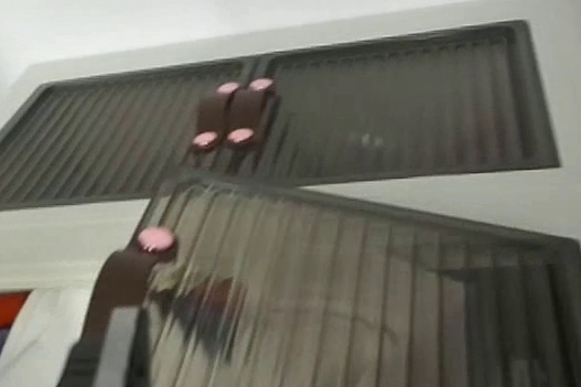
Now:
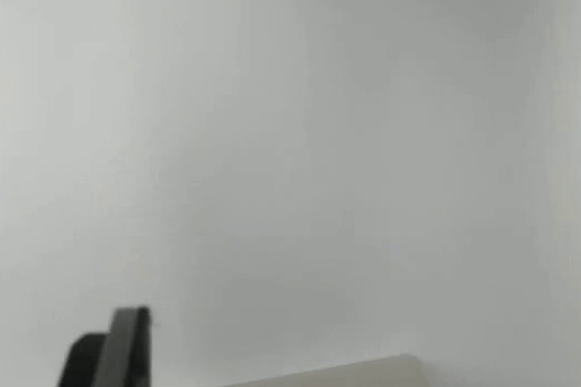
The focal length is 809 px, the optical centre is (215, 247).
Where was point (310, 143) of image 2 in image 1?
out of view
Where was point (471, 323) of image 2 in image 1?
out of view
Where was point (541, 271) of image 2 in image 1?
out of view
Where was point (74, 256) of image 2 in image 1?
out of view
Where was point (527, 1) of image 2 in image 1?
out of view
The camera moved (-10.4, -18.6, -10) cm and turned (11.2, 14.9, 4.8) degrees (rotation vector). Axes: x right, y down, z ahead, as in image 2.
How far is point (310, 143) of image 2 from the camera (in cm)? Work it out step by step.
In image 1: out of view, so can't triangulate
Depth ≈ 66.6 cm
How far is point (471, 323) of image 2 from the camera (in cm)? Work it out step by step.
In image 1: out of view, so can't triangulate
Depth ≈ 76.1 cm
